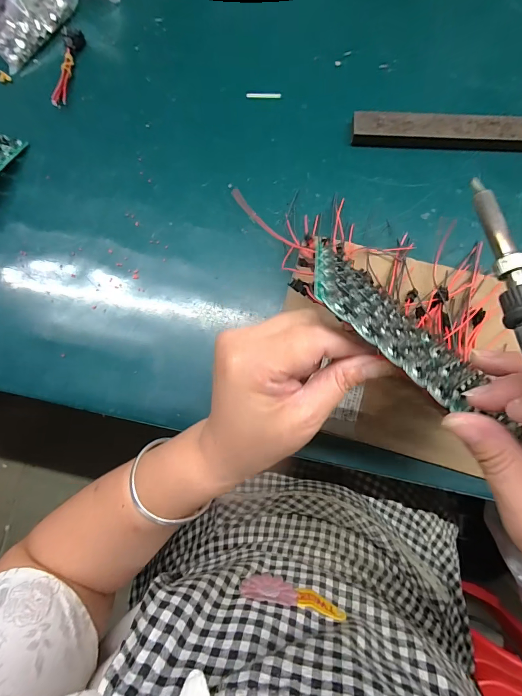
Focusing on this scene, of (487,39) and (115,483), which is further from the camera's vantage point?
(487,39)

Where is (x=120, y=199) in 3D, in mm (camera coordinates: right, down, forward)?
(-157, -166, 364)

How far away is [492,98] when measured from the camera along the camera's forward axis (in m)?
0.390

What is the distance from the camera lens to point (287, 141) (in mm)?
376

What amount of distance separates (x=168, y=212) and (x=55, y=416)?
40.95 inches

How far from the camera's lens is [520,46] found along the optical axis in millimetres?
398

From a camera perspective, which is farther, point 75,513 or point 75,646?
point 75,513

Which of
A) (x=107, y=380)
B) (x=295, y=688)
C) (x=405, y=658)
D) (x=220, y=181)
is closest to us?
(x=295, y=688)

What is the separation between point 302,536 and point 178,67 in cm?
55.5

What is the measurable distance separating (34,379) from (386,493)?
406 mm

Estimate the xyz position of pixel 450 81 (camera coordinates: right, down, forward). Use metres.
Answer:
(0.228, -0.320, 0.392)

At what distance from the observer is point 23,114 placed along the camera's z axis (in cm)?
39.4

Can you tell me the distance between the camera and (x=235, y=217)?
13.98 inches

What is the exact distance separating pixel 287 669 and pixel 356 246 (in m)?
0.330

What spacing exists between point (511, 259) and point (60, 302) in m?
0.379

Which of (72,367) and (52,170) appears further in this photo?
(52,170)

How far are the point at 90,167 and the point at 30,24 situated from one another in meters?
0.218

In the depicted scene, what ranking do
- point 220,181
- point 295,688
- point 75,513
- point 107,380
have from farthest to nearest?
point 220,181, point 107,380, point 75,513, point 295,688

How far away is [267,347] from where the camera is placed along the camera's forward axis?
16.4cm

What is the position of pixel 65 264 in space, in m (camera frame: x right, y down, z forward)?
(-0.208, -0.089, 0.347)

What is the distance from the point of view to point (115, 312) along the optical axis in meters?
0.339

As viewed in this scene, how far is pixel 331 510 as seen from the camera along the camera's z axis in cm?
33.4

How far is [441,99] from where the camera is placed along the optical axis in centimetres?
38.9
